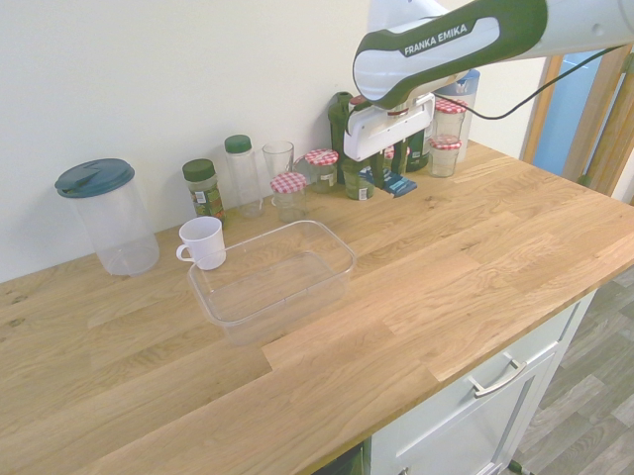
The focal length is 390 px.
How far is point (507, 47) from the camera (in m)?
0.374
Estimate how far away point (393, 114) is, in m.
0.668
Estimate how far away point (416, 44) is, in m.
0.441
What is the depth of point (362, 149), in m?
0.675
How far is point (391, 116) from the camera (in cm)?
66.8
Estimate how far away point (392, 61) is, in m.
0.475
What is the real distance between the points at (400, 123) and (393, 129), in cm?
1.8
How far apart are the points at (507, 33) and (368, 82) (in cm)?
18.4
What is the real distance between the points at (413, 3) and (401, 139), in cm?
23.5
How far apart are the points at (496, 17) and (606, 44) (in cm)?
10.2
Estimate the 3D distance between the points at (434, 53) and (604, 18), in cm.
15.3
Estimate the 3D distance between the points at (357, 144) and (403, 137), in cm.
11.5
